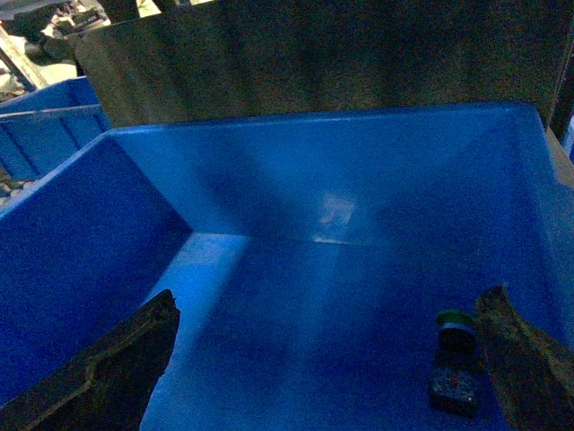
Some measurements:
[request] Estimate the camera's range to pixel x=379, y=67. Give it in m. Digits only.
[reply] 0.308
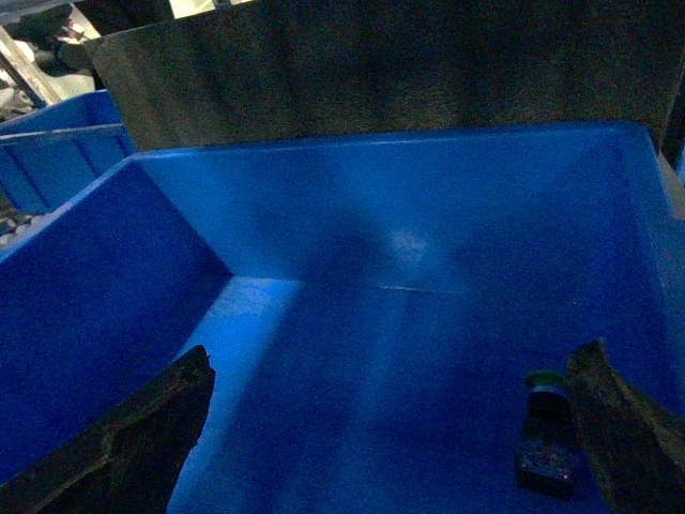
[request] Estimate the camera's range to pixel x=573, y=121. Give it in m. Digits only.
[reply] 0.292
